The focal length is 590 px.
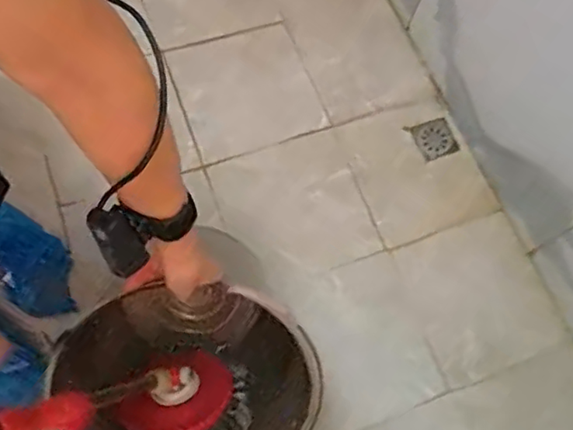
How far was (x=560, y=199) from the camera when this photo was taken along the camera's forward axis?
1.025m

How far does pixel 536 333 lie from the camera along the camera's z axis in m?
1.073

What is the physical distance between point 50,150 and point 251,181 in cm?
40.0

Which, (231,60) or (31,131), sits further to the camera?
(231,60)

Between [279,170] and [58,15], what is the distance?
0.891 m

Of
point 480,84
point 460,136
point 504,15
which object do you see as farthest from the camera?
point 460,136

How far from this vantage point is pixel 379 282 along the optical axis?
3.805ft

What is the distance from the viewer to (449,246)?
116.5 centimetres

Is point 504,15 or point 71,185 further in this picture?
point 71,185

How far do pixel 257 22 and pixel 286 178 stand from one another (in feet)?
1.304

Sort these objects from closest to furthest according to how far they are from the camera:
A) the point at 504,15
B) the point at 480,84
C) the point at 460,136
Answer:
the point at 504,15
the point at 480,84
the point at 460,136

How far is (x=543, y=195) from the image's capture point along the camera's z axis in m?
1.065

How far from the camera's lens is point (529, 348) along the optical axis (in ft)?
3.488

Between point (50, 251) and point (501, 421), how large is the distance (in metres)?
0.888

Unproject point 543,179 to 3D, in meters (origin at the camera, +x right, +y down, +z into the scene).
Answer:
(0.459, -0.063, 1.050)

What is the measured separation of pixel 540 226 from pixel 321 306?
0.440 m

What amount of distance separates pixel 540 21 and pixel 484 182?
16.52 inches

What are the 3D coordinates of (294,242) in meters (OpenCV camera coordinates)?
(0.016, 0.056, 1.188)

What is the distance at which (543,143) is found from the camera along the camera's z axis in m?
1.010

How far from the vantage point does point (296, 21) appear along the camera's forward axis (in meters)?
1.358

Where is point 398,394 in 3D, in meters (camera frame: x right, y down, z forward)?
(0.204, 0.327, 1.069)

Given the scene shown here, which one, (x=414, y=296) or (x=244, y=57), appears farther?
(x=244, y=57)

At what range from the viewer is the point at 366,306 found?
1.146 m
